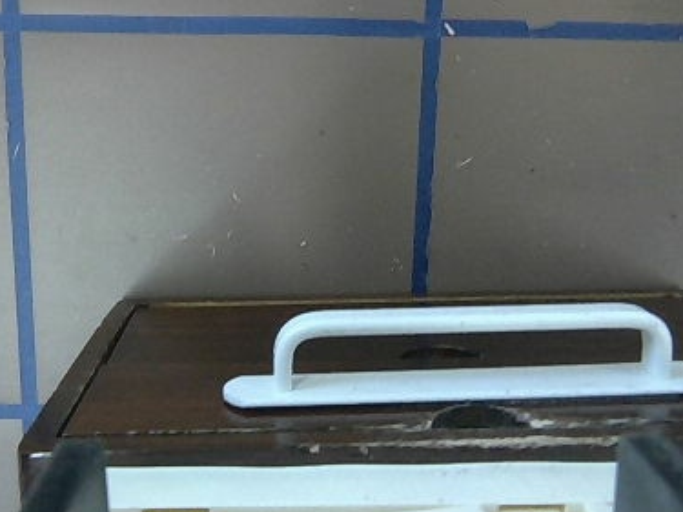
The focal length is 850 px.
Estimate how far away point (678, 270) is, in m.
0.519
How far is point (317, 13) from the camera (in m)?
0.484
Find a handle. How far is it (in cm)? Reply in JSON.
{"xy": [652, 376], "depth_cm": 35.5}
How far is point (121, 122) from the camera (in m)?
0.494
